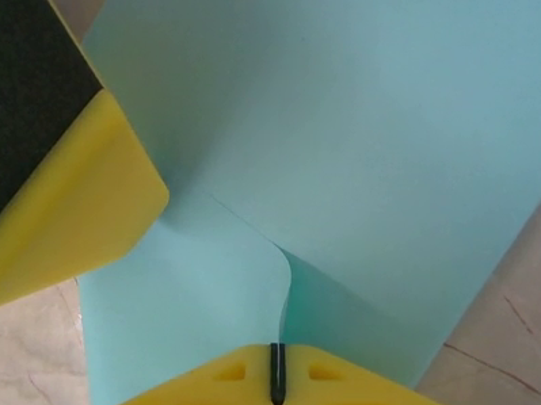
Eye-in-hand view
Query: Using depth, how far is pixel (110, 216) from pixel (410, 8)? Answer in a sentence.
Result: The segment joining pixel (110, 216) and pixel (410, 8) has a length of 62 millimetres.
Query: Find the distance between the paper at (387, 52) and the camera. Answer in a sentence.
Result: The camera sees the paper at (387, 52) at a depth of 94 millimetres.
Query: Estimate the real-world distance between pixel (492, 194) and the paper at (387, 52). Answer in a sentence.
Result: distance from pixel (492, 194) to the paper at (387, 52) is roughly 31 millimetres
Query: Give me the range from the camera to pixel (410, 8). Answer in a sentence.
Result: Pixel (410, 8) is at a depth of 92 millimetres.
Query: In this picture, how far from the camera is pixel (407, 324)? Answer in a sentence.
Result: From where the picture was taken, pixel (407, 324) is about 91 millimetres away.
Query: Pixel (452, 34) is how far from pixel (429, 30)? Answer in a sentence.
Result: The direct distance between pixel (429, 30) and pixel (452, 34) works out to 4 millimetres.
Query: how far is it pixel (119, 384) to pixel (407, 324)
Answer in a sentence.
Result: Measured in 3D, the distance from pixel (119, 384) to pixel (407, 324) is 59 millimetres.
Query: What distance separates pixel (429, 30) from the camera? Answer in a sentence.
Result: Looking through the camera, pixel (429, 30) is about 91 millimetres away.
